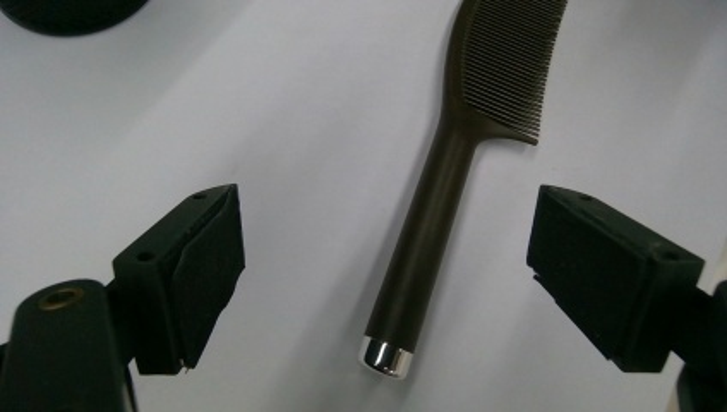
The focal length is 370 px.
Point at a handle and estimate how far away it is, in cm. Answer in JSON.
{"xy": [405, 294], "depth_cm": 13.3}
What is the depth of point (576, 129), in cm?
17.9
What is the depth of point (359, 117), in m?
0.18
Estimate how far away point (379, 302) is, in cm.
13.4
